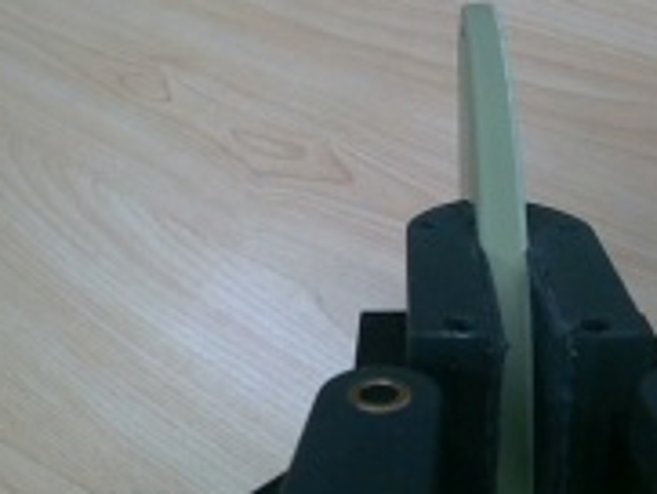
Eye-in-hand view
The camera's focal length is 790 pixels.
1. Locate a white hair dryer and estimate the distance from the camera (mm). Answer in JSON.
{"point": null, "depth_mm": null}
